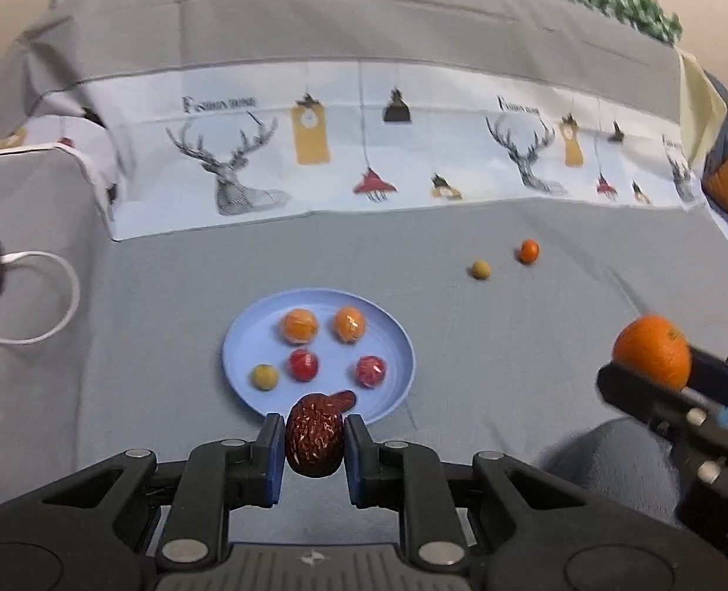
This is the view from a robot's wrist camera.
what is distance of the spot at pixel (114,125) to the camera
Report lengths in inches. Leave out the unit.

22.9

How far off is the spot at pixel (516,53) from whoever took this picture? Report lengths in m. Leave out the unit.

0.782

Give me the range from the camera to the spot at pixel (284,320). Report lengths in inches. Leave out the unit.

18.4

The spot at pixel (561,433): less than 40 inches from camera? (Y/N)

Y

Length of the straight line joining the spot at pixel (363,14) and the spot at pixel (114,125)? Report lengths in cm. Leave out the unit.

47.3

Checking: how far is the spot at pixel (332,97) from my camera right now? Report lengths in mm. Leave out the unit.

721

